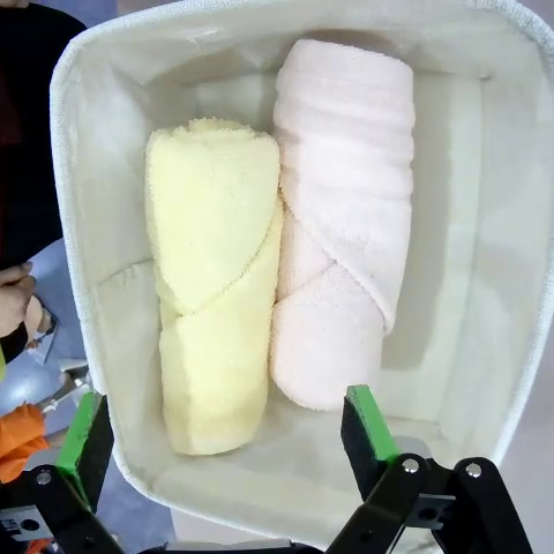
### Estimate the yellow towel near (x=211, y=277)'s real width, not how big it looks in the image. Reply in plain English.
2.6 inches

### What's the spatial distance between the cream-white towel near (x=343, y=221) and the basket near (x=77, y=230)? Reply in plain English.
I'd say 5.3 inches.

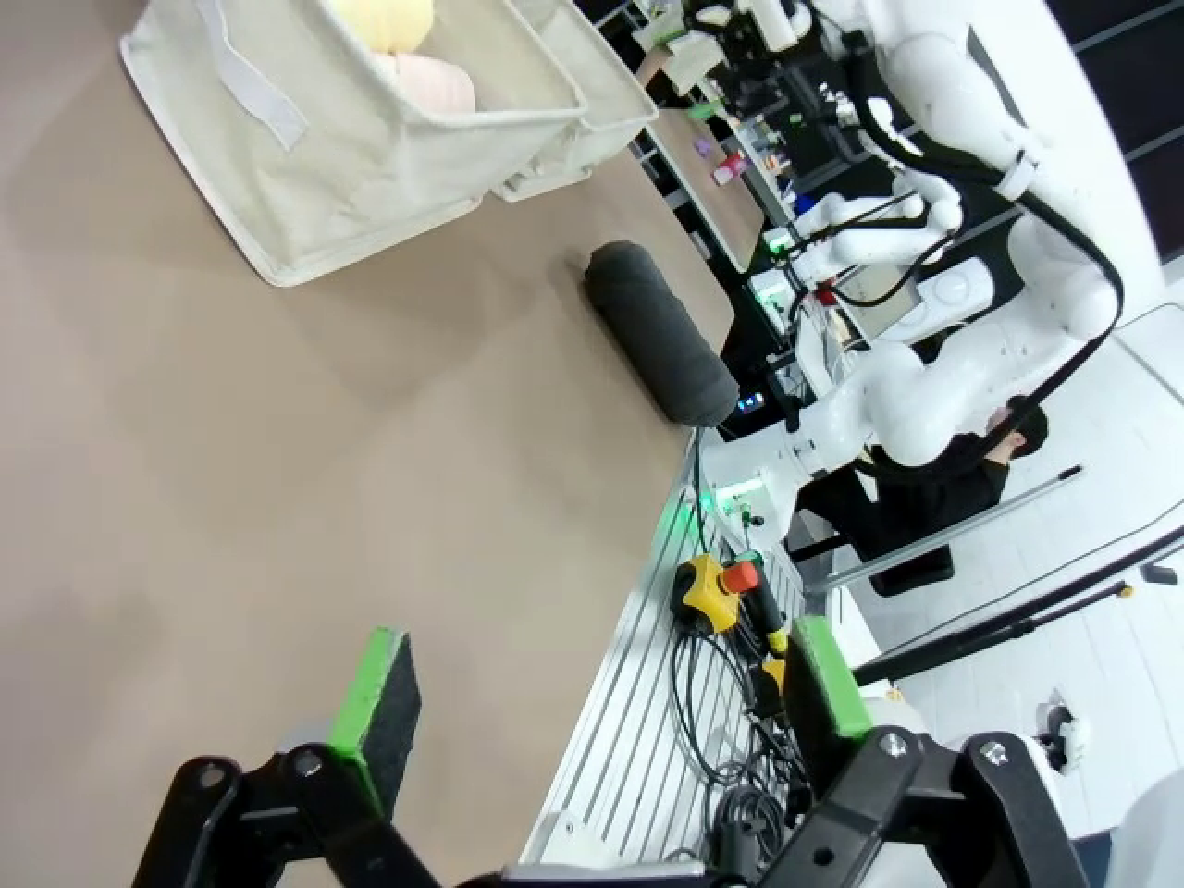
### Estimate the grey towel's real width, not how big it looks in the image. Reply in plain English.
3.1 inches

